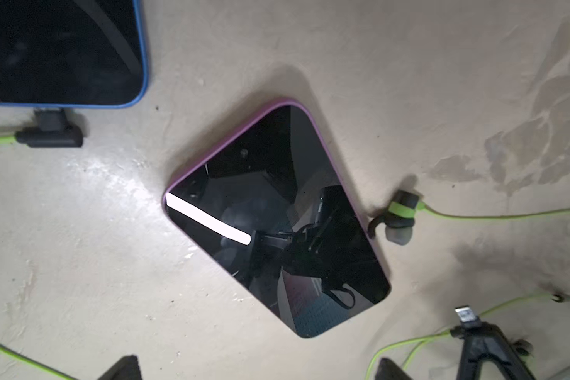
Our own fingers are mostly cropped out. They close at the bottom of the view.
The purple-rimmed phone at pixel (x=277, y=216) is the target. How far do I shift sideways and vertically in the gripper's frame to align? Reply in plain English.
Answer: It's 0.7 cm right and 3.4 cm up in the gripper's frame.
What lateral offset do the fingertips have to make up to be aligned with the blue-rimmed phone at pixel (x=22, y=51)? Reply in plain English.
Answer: Around 7.2 cm left.
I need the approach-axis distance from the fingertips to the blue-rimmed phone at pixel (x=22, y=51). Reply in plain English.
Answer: Roughly 2.9 cm ahead of the tips.
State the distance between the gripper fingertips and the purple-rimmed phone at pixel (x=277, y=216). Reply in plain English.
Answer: 6.3 cm away.
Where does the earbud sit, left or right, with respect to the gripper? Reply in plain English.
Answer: Right for the earbud.
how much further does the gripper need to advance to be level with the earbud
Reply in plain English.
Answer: About 6.2 cm, forward only.
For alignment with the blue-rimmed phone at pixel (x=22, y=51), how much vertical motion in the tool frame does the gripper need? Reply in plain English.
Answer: Roughly 9.7 cm up.
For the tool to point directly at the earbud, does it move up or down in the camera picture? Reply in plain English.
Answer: Up.
